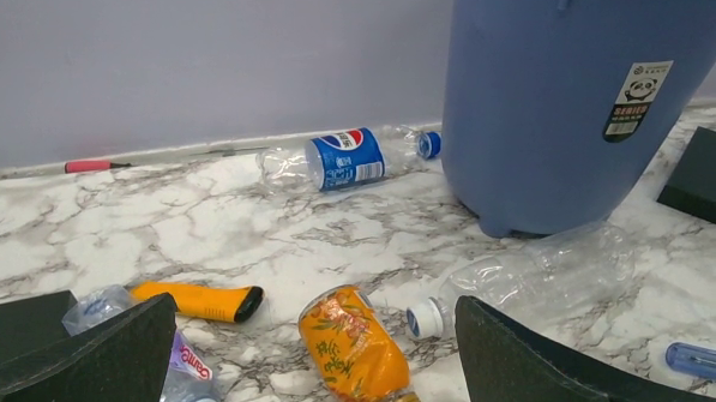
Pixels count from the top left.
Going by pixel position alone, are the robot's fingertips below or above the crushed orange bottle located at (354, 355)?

above

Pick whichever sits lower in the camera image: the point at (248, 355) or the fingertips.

the point at (248, 355)

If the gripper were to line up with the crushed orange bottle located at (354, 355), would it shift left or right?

right

